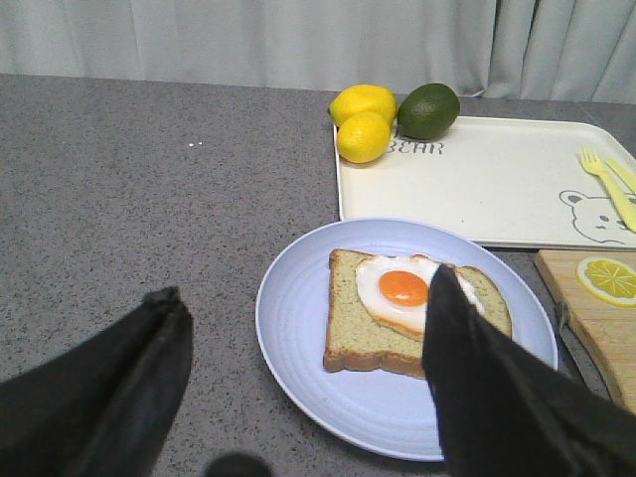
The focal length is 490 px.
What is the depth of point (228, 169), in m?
0.568
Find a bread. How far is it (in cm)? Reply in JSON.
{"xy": [361, 345], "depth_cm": 35.5}
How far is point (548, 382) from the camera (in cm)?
7.7
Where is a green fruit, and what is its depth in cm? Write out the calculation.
Location: (429, 109)
Edge pixels: (398, 111), (459, 111)
Size in the image = 459 - 398 = 61 px
Actual size ~ 7.6 cm
Distance = focal length * actual size / size in the image = 490 * 7.6 / 61 = 61.0 cm
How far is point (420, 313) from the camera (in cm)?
36.8
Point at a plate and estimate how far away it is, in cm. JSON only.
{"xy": [379, 409], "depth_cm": 34.4}
